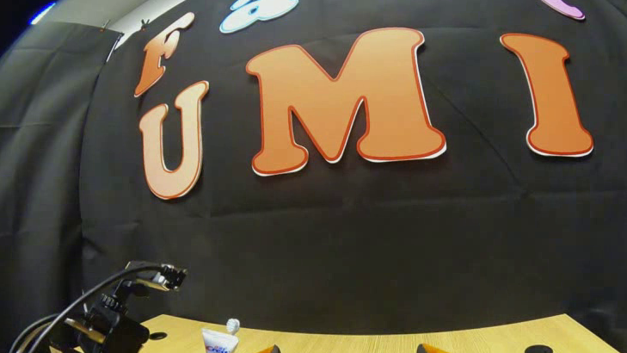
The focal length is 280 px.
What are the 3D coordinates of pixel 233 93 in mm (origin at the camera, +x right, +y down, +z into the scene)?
(-189, -229, 609)

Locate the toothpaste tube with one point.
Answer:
(218, 347)

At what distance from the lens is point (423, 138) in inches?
17.39

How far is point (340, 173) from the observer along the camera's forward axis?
503 mm

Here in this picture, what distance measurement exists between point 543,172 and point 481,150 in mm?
127

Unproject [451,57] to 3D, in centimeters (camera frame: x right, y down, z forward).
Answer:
(24.2, -27.2, 43.0)

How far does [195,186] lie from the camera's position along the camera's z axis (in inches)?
25.28

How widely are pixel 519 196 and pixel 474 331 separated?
0.311m

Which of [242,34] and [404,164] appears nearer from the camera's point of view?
[404,164]

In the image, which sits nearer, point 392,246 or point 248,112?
point 392,246

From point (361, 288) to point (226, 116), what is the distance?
0.519 m

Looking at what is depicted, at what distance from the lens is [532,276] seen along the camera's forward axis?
35.8 centimetres

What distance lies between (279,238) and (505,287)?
0.467 m

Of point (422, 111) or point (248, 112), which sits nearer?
point (422, 111)

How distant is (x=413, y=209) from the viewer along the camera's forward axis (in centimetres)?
45.1

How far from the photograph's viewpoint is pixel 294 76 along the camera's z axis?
0.545 m

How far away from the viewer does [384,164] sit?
0.472 m

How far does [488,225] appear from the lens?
0.399 m
